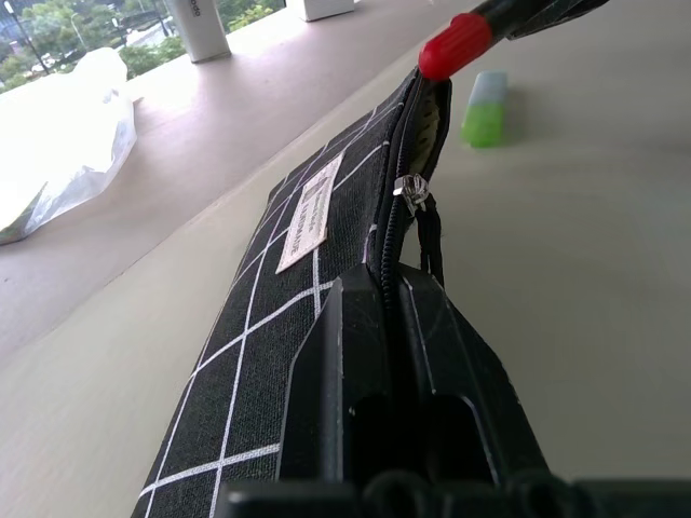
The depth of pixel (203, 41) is 55.5 cm.
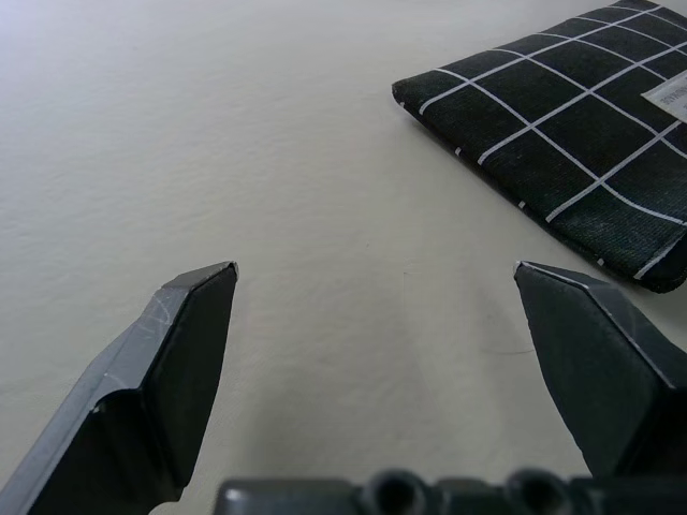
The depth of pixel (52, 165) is 16.0 cm.
